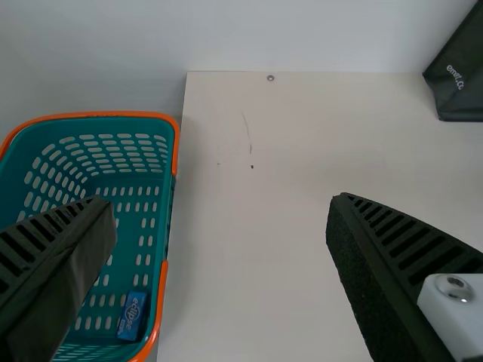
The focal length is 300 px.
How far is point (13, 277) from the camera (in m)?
0.07
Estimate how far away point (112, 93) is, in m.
0.66
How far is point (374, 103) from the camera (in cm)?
56.6
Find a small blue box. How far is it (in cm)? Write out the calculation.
Location: (133, 311)
Endpoints: (121, 313), (142, 318)
Span in pixels = √((142 − 121)² + (318 − 313)²) = 22 px
Actual span ≈ 3.8 cm
Depth = focal length × actual span / span in pixels = 300 × 3.8 / 22 = 51.8 cm
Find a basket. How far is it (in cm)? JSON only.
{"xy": [61, 158], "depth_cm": 54.5}
